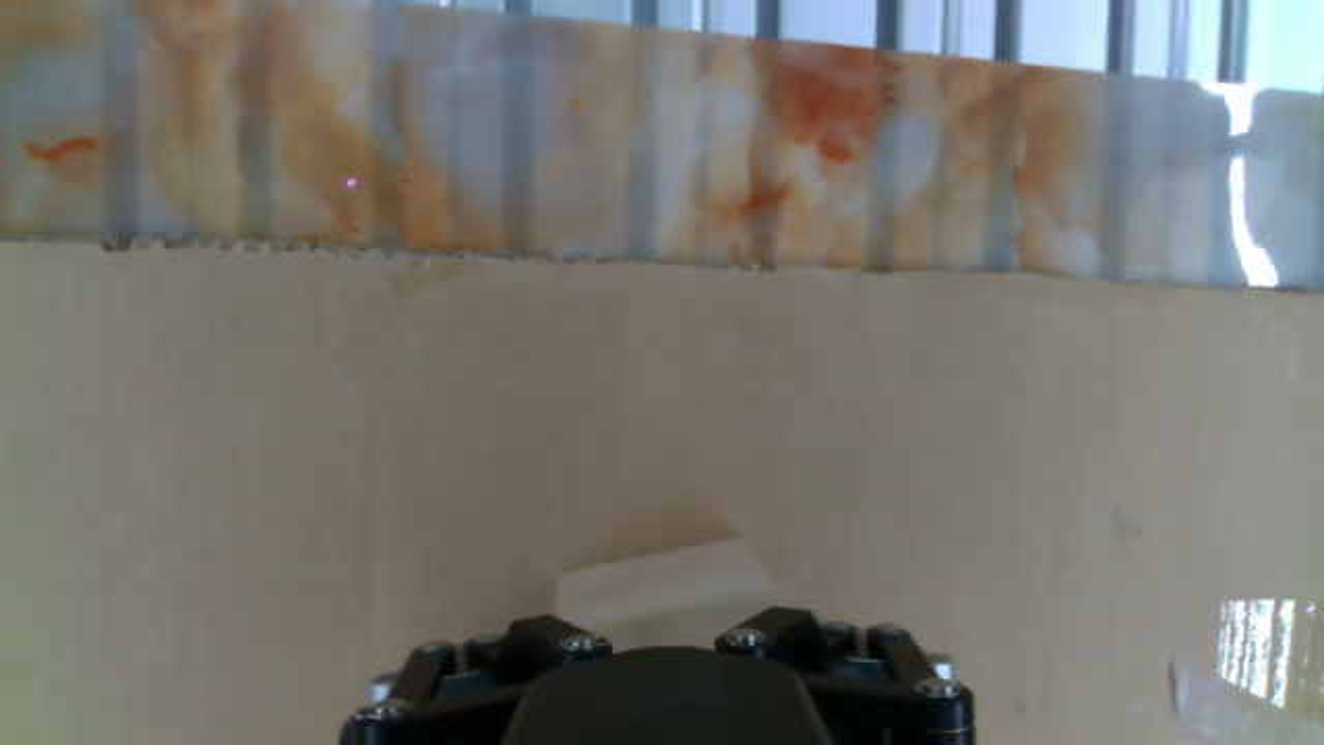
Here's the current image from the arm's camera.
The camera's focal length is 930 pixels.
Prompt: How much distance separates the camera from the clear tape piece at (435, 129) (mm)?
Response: 297mm

